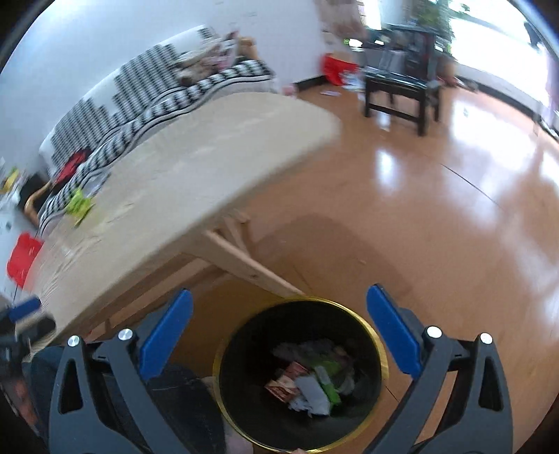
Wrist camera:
Operator: I want to know how far the spot at x=322, y=178 is from the spot at x=229, y=296.
[A] 123.7 centimetres
[B] 85.2 centimetres
[C] 58.7 centimetres
[D] 40.4 centimetres
Robot: C
Operator: Can you tell how far the spot at x=229, y=296 is from the camera?
[A] 255.9 centimetres
[B] 508.2 centimetres
[C] 64.9 centimetres
[D] 128.9 centimetres
Robot: C
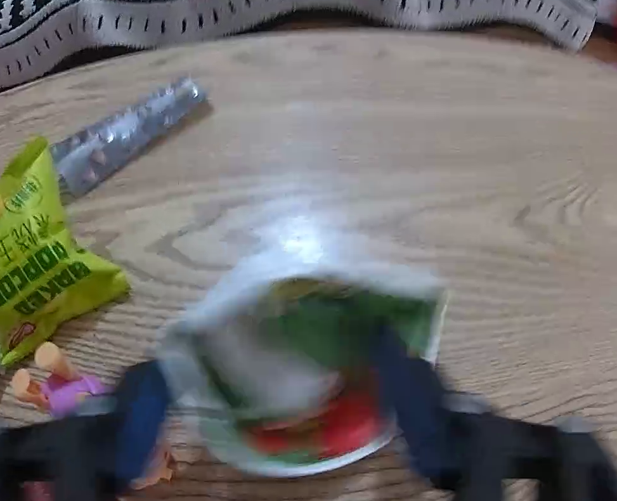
Operator: I want to know how far the spot at x=146, y=290 is from the spot at x=18, y=188.
[A] 11.8 centimetres
[B] 7.7 centimetres
Robot: B
Operator: Can you tell how far the spot at x=324, y=214 is from the camera?
[A] 6.9 centimetres
[B] 18.6 centimetres
[C] 4.2 centimetres
[D] 11.3 centimetres
Robot: B
